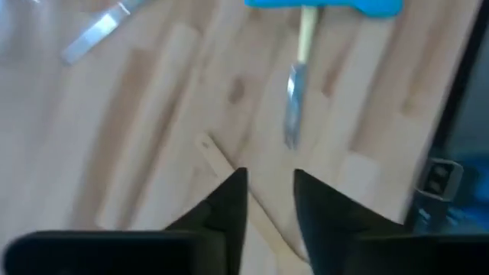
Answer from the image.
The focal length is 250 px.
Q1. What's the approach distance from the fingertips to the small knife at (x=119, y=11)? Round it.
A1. I'd say 0.27 metres.

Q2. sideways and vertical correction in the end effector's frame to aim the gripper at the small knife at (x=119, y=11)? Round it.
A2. The gripper should go 0.18 metres to the left and 0.10 metres up.

